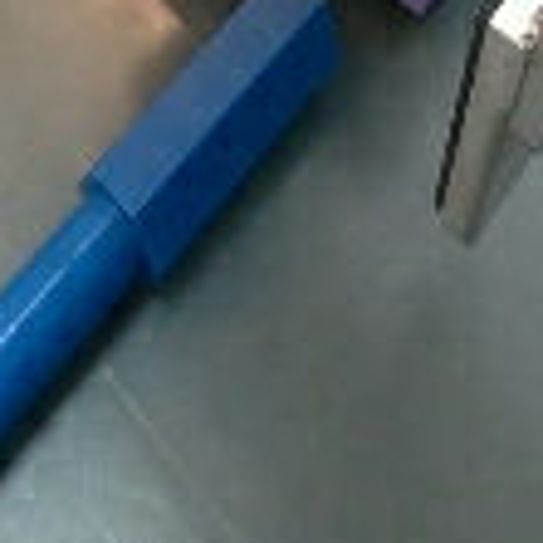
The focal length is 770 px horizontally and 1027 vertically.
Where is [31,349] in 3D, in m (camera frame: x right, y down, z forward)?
(-0.041, 0.010, 0.131)

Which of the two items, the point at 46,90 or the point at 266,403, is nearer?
the point at 266,403

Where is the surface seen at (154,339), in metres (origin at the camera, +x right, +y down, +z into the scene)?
(-0.023, 0.010, 0.148)

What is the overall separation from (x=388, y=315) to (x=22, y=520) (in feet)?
0.243

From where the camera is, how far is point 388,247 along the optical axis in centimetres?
15.9

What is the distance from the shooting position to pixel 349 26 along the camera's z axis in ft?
0.592

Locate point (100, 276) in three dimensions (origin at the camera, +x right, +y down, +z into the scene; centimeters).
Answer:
(-3.1, 0.1, 13.7)

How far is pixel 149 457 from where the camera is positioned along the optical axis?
140 millimetres

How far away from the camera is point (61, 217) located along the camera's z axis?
0.514 feet

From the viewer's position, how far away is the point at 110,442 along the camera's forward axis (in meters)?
0.141

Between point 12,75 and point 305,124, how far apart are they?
0.219 ft

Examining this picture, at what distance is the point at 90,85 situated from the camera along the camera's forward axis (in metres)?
0.169

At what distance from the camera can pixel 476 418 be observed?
0.147m

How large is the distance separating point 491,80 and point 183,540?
7.7cm

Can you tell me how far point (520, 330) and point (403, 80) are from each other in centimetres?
5.1

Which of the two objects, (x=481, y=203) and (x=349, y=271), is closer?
(x=481, y=203)

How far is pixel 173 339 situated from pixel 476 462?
0.195ft

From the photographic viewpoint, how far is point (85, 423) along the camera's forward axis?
14.2 cm

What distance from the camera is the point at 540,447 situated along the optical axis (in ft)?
0.478

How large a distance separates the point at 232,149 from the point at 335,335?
0.111 ft
